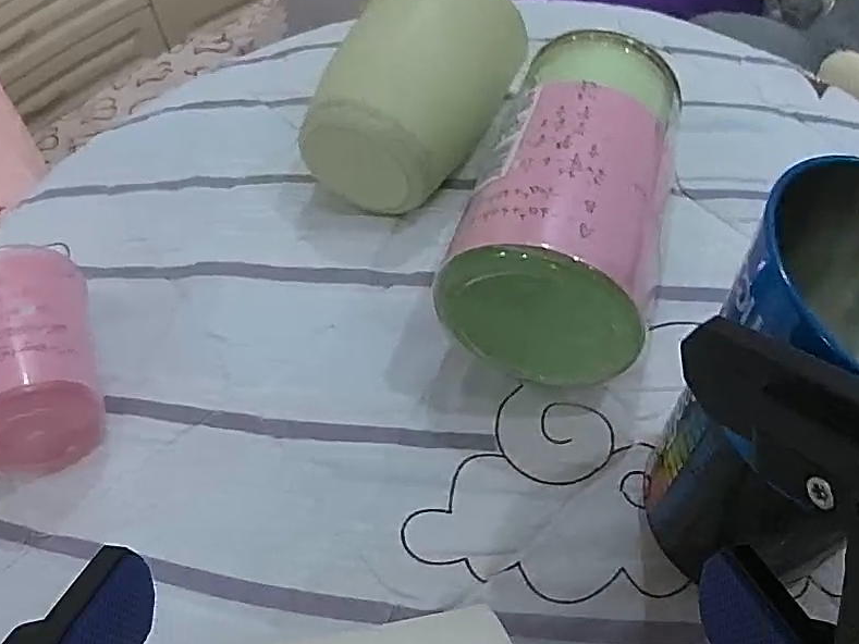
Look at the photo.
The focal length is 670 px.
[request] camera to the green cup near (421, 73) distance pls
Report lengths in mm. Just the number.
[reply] 248
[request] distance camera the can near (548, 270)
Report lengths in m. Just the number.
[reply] 0.180
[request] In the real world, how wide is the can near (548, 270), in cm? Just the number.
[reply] 5.8
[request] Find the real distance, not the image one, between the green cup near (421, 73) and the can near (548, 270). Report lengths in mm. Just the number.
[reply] 118
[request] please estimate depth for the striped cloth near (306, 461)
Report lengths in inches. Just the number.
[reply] 8.6
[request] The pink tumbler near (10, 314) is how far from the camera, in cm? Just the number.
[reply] 20.9
